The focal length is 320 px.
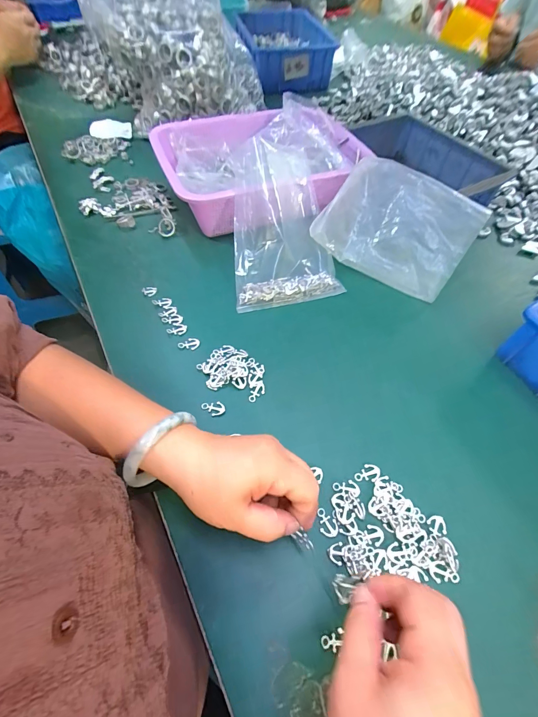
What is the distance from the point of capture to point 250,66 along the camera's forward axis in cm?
75.6

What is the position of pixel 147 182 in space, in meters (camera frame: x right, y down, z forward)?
(-0.205, -0.295, 0.557)

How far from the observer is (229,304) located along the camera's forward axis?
0.421m

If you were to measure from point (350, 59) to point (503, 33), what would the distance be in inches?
14.86

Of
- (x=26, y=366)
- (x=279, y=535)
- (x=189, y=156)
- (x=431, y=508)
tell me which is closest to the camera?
(x=279, y=535)

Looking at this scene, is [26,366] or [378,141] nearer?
[26,366]

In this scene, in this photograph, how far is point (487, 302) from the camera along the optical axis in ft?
1.455

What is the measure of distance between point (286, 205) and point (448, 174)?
0.336 metres

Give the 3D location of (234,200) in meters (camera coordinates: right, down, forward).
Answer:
(-0.046, -0.207, 0.437)

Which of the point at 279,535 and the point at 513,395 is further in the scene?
the point at 513,395

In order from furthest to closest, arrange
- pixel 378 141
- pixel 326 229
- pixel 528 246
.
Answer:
pixel 378 141 → pixel 528 246 → pixel 326 229

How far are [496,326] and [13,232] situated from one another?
2.973ft

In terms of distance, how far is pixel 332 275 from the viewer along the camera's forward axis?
0.449 m

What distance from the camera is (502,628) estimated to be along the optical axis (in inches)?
9.46

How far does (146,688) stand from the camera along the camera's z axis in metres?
0.157

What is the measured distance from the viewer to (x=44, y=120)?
689 mm

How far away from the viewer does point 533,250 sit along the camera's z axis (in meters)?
0.503

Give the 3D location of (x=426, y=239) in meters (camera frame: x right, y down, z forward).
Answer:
(0.198, -0.149, 0.418)

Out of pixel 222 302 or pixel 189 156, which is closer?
pixel 222 302

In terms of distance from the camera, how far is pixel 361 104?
0.736m

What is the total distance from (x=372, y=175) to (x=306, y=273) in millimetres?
153

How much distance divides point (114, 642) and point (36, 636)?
0.041 metres
